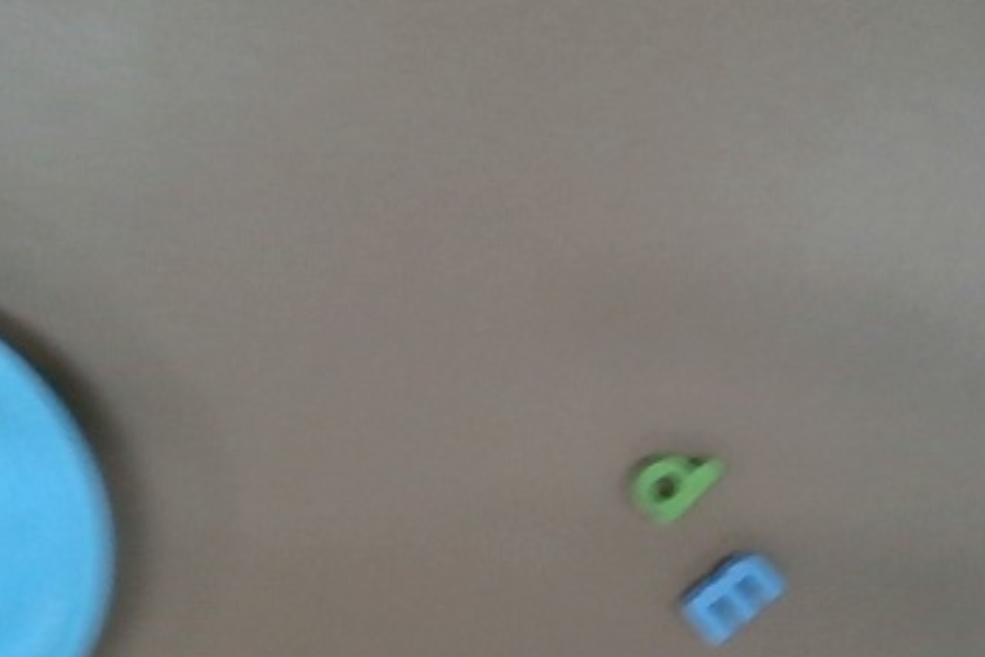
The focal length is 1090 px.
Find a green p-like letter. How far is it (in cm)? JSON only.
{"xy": [669, 484], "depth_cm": 45.0}
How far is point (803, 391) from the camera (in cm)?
44.5
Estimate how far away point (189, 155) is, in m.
0.409
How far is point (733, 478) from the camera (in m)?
0.452
